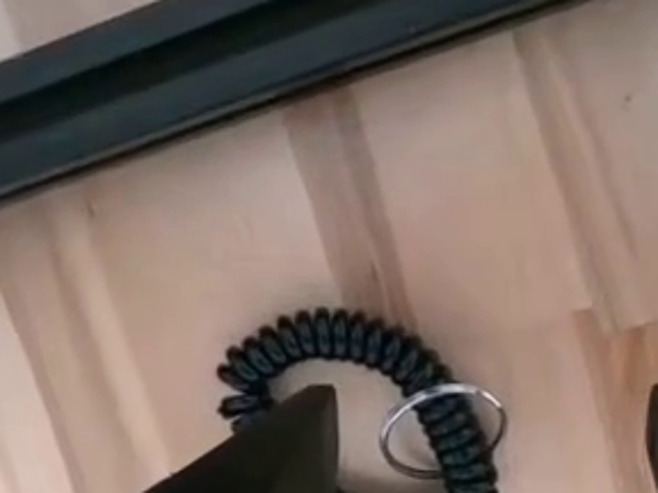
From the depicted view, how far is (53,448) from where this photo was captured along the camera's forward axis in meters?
0.164

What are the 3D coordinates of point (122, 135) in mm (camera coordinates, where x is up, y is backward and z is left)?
(19, -135, 35)

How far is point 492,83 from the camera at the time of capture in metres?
0.136

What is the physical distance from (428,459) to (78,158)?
0.086 m

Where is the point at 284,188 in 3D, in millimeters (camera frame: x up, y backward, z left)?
(11, -148, 8)

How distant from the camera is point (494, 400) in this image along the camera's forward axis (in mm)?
139

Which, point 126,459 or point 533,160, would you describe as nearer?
point 533,160

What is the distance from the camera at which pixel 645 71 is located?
0.423 feet

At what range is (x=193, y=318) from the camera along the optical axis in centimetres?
15.4

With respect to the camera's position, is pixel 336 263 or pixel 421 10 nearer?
pixel 421 10

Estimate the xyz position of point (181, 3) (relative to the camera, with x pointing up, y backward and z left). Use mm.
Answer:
(40, -130, 24)

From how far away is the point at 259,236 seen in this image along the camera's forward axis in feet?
0.491

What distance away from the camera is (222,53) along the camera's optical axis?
13.1 cm

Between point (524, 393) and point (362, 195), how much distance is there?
50 mm

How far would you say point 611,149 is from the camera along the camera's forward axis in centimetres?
13.1

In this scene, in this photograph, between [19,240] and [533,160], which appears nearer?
[533,160]

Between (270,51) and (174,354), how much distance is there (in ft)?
0.214

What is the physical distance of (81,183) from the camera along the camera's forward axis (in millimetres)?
158

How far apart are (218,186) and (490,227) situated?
0.177ft

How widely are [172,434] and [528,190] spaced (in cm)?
8.8

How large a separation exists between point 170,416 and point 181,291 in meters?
0.027
